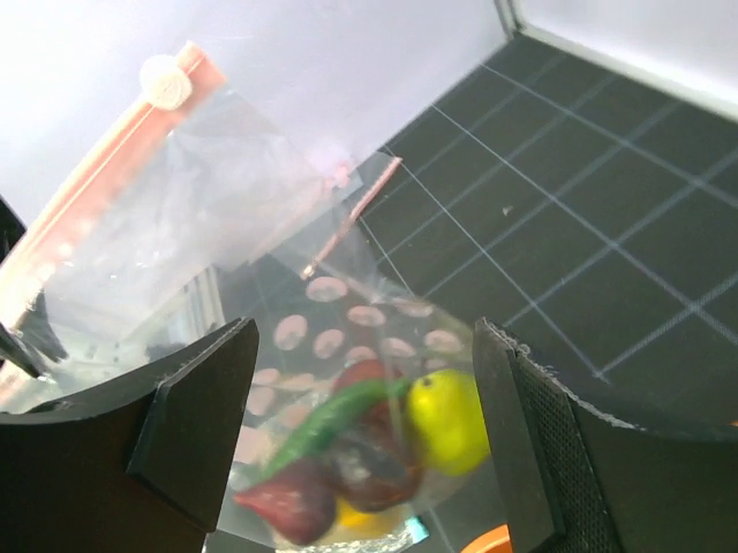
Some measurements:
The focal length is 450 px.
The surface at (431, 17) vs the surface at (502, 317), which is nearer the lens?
The surface at (502, 317) sits closer.
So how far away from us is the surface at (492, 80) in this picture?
Close to 74.0 cm.
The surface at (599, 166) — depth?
55.3 cm from the camera.
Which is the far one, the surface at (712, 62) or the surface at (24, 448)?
the surface at (712, 62)
